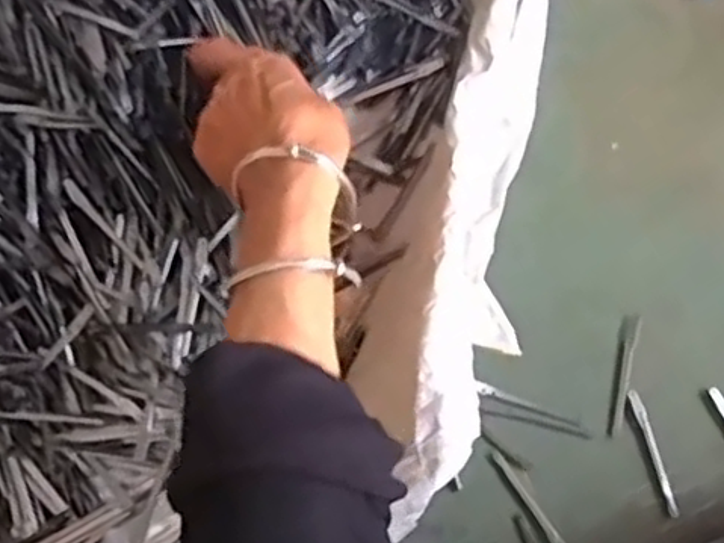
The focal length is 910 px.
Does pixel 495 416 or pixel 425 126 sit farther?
pixel 425 126

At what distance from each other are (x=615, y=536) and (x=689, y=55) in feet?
0.948

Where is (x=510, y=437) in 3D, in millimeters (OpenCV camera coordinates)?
(79, 88, 479)

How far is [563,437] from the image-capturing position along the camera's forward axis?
1.560 ft

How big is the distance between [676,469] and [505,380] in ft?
0.330

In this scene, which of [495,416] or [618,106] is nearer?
[495,416]

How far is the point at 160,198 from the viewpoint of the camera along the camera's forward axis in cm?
54.4

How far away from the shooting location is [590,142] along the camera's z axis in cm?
52.7

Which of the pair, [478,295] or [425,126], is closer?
[478,295]

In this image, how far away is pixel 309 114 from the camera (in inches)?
17.62

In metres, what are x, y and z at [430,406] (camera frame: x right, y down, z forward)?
(0.033, 0.064, 0.431)

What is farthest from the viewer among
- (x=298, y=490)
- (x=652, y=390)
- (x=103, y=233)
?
(x=103, y=233)

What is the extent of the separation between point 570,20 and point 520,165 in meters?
0.104

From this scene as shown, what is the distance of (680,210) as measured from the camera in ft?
1.650

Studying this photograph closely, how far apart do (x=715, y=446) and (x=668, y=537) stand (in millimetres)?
53

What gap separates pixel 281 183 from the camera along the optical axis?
1.383 ft

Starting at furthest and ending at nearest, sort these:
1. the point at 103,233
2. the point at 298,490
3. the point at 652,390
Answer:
the point at 103,233, the point at 652,390, the point at 298,490

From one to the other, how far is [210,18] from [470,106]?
15.8 cm

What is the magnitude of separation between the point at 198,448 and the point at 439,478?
14.5 centimetres

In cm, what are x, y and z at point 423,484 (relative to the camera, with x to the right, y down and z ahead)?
(2.9, 10.0, 42.8)

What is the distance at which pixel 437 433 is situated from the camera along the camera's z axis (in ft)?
1.410

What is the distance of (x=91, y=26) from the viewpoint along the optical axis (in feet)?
1.724

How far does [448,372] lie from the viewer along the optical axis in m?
0.440
